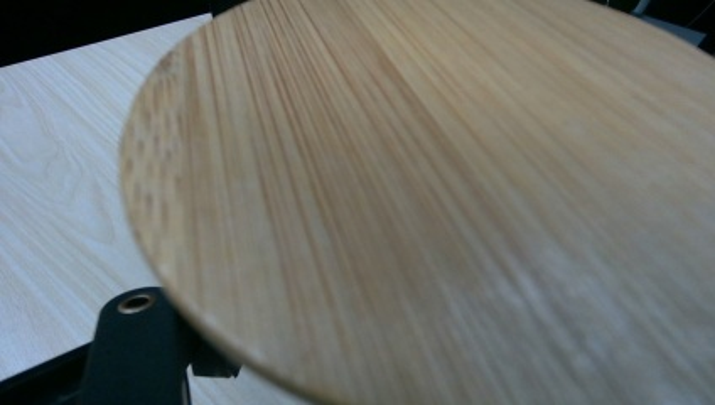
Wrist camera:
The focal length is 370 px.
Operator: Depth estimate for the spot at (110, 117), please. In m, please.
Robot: 0.340 m
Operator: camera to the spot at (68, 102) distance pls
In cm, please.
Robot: 35.2 cm
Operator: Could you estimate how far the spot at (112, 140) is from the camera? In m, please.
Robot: 0.318 m
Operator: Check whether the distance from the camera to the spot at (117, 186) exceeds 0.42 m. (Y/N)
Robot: N
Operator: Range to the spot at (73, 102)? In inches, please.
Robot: 13.9 in
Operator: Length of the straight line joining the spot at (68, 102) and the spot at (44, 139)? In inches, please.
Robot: 2.2 in
